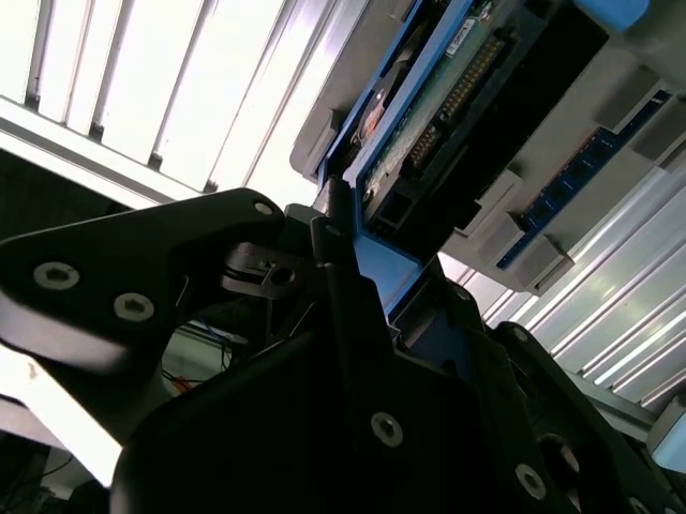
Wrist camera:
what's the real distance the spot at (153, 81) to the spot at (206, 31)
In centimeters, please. 4.6 centimeters
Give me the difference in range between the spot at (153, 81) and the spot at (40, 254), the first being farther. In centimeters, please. 18.5 centimeters
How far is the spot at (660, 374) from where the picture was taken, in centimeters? 38.0 centimeters
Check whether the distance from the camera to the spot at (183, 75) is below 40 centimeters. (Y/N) Y
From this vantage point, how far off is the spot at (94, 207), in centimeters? 119.1 centimeters
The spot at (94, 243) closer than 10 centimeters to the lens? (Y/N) Y
